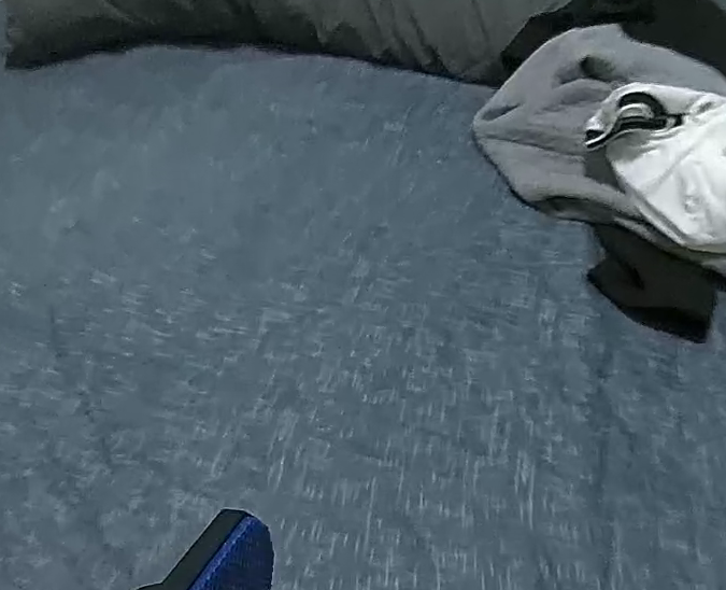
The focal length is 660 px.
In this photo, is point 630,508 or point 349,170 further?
point 349,170

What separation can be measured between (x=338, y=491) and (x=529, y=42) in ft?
1.747

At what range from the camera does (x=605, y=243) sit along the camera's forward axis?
0.532 metres

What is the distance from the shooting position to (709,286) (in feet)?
1.575

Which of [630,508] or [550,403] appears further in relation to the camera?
[550,403]

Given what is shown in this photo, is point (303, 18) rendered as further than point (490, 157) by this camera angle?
Yes

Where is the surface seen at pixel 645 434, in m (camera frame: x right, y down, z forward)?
(0.177, 0.090, 0.387)

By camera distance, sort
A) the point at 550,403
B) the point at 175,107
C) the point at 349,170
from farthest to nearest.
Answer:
the point at 175,107
the point at 349,170
the point at 550,403

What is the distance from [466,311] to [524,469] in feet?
0.442

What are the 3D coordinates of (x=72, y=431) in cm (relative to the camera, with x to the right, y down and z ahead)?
(-17.7, 7.6, 36.4)

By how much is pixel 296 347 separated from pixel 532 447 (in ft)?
0.529

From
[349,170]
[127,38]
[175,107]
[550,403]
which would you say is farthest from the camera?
[127,38]

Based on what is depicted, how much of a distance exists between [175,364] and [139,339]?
0.036 metres

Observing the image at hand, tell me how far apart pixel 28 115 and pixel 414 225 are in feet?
1.512

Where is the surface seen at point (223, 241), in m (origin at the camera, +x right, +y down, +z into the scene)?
(-0.109, -0.040, 0.503)

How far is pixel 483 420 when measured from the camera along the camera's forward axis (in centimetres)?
39.2

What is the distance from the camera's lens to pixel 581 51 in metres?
0.572

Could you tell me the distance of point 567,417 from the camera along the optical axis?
0.395m

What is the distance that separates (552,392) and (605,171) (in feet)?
0.786

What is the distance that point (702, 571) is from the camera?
1.023 feet

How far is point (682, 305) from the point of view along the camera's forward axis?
1.480 feet

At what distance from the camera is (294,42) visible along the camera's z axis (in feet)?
2.476

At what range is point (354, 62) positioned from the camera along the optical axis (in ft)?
2.458
